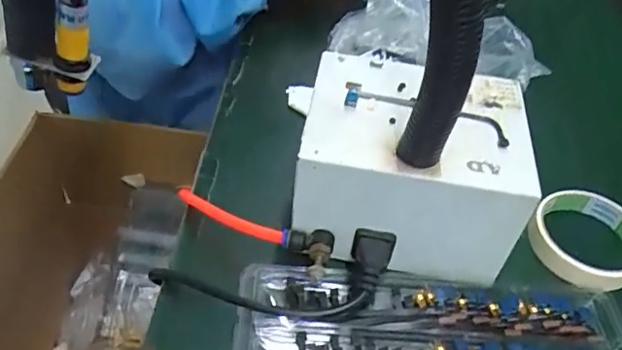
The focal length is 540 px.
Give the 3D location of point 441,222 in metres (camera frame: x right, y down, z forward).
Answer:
(0.089, 0.032, 0.369)

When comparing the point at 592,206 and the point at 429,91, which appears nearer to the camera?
the point at 429,91

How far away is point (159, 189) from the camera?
84.1 cm

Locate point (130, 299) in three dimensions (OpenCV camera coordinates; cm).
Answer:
(-27.5, 19.1, 83.0)

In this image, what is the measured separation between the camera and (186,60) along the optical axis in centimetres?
69.4

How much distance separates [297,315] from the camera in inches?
14.24

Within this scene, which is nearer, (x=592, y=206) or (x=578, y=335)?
(x=578, y=335)

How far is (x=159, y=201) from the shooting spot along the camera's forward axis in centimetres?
85.3

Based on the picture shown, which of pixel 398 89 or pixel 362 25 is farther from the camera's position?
pixel 362 25

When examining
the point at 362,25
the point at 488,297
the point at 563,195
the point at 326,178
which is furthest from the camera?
the point at 362,25

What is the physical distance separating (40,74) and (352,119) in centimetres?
20.8

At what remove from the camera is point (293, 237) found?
39.3 cm

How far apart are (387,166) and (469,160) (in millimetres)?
57

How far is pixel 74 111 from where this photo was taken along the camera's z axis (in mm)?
807

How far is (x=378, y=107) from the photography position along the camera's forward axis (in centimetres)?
39.0

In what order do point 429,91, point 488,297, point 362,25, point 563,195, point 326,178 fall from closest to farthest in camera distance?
point 429,91 < point 326,178 < point 488,297 < point 563,195 < point 362,25

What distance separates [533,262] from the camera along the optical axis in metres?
0.440

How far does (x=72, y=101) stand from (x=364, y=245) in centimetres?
58.1

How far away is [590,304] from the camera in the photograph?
1.315 feet

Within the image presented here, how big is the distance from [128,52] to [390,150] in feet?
1.589

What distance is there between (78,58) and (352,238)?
22.1 cm

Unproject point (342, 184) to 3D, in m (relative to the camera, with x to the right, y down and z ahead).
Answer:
(0.021, 0.006, 0.362)

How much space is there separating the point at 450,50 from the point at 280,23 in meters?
0.370
